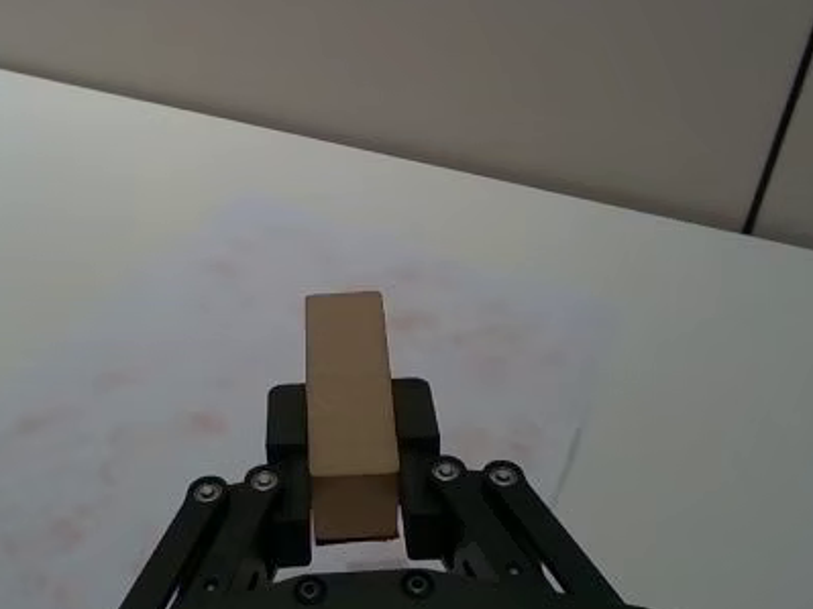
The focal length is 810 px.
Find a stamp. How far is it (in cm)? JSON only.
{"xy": [345, 394], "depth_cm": 16.9}
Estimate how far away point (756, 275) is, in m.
0.387
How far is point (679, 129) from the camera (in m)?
0.409
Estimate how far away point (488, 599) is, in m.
0.112
